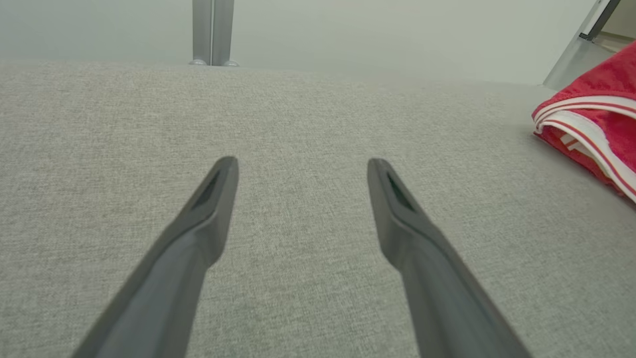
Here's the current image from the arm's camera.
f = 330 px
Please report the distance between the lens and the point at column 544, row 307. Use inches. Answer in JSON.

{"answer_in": 7.8}

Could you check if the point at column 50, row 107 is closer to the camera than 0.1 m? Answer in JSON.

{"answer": false}

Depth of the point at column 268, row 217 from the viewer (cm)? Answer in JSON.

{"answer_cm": 19.0}

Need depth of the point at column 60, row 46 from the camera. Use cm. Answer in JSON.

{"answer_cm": 51.3}

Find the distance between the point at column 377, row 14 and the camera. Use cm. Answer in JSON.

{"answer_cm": 67.2}

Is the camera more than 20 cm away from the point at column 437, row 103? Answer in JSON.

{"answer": true}

